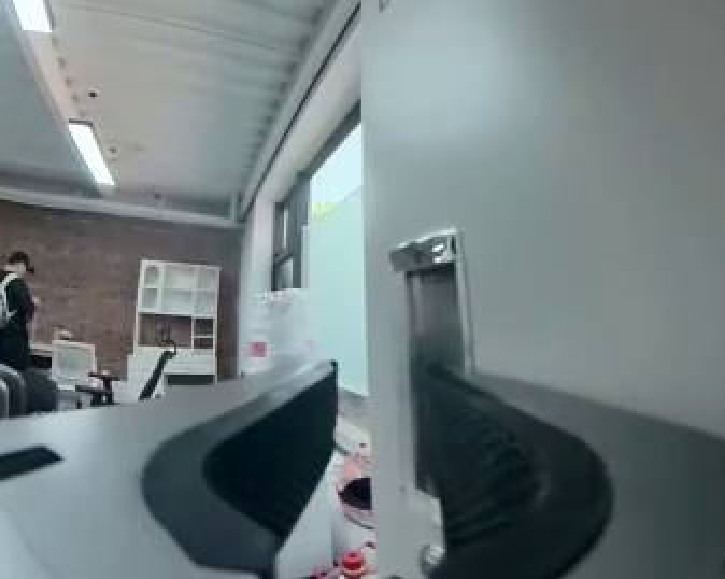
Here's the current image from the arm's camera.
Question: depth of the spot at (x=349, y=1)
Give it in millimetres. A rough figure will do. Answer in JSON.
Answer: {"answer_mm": 1175}

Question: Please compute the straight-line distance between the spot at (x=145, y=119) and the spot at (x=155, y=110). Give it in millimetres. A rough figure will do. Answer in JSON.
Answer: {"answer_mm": 188}

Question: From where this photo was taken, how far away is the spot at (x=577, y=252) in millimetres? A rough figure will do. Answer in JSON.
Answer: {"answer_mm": 76}

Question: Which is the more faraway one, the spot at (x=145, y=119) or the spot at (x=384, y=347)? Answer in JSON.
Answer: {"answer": "spot at (x=145, y=119)"}

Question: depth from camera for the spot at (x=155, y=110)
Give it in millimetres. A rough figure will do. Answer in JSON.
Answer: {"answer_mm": 2192}

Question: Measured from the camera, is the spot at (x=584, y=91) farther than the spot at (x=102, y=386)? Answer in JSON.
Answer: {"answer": false}

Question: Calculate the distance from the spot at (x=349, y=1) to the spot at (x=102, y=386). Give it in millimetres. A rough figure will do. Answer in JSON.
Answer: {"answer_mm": 3228}

